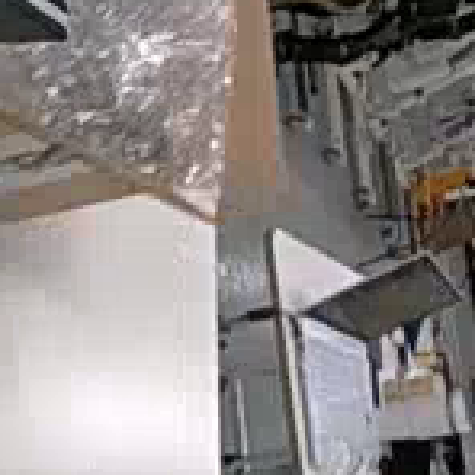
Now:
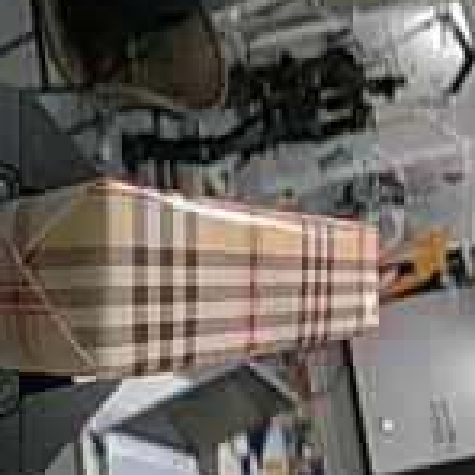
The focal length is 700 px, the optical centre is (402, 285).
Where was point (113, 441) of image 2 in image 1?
[306, 323]
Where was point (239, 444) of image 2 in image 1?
[397, 335]
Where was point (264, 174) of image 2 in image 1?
[393, 73]
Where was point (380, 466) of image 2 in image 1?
out of view
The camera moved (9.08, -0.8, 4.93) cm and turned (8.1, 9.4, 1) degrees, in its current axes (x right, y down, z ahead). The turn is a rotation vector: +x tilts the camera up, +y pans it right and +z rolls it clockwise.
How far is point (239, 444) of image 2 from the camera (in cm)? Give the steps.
In image 1: (397, 335)
Lens distortion: small
Corrected for the turn = (397, 335) rotated by (-8.1, -9.4, -1) degrees = (281, 439)
Parallax in x = 281 - 239 = 42 px
Pixels from centre = 281 - 402 = -121 px
Depth = (focal length * move right - pixels from centre * move ahead) / parallax = (700 * 9.08 - (-121) * 4.93) / 42 = (6356 - (-596.53)) / 42 = 6952.53 / 42 = 165.5 cm
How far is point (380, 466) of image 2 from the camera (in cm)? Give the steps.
In image 1: out of view, so can't triangulate
Depth by eye: about 731.5 cm
